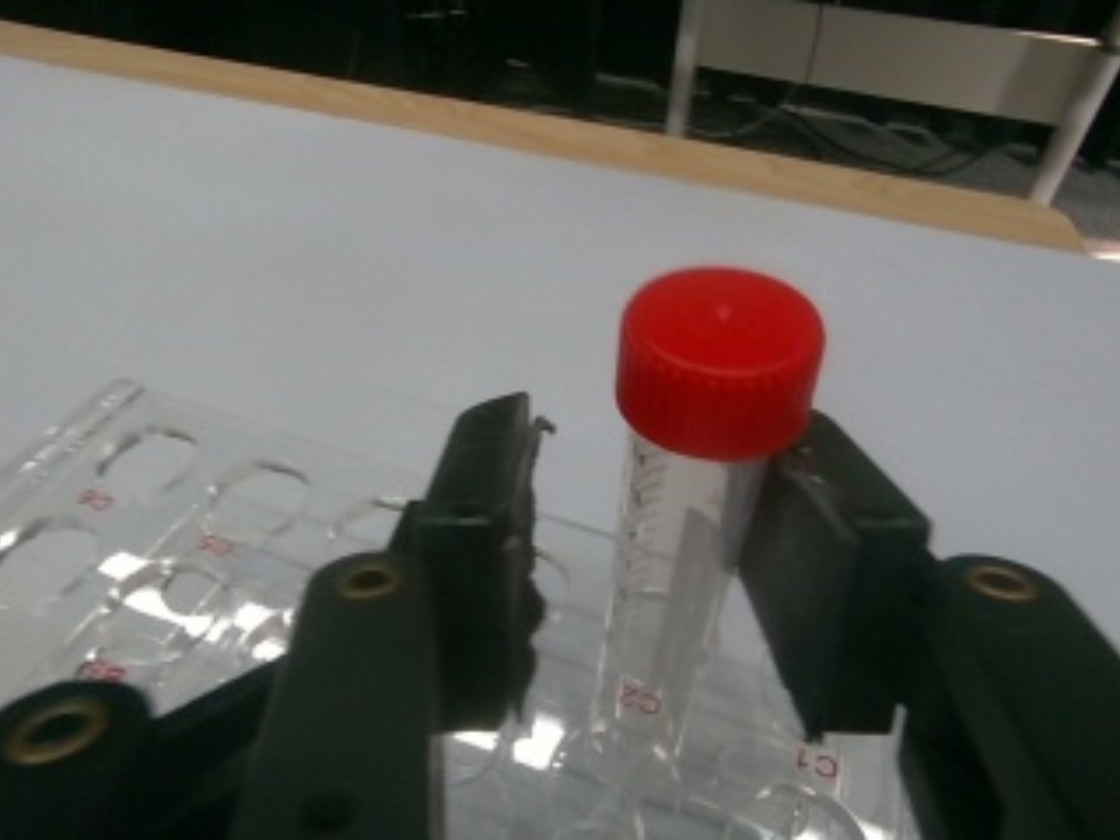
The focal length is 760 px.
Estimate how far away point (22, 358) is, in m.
0.263
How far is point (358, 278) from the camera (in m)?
0.306
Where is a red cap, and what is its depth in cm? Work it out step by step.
Location: (719, 327)
Edges: (621, 340), (812, 385)
Apparent size = sqrt((812 - 621)**2 + (385 - 340)**2) = 196 px
True size ~ 1.7 cm
Depth = focal length * true size / apparent size = 760 * 1.7 / 196 = 6.6 cm
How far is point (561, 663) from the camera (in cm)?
18.6
